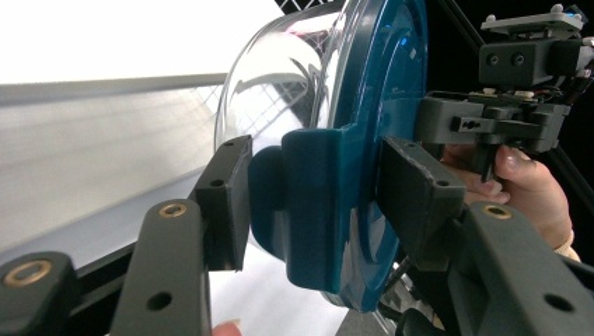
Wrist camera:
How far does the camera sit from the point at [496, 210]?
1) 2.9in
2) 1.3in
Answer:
1
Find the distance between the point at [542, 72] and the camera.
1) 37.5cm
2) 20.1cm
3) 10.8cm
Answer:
2
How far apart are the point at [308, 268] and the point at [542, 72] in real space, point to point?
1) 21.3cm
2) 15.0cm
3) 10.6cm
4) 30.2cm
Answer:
1
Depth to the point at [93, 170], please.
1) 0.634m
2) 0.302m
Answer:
2
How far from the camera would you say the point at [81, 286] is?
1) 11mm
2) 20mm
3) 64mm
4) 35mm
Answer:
3
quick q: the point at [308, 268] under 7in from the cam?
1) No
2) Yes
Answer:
2
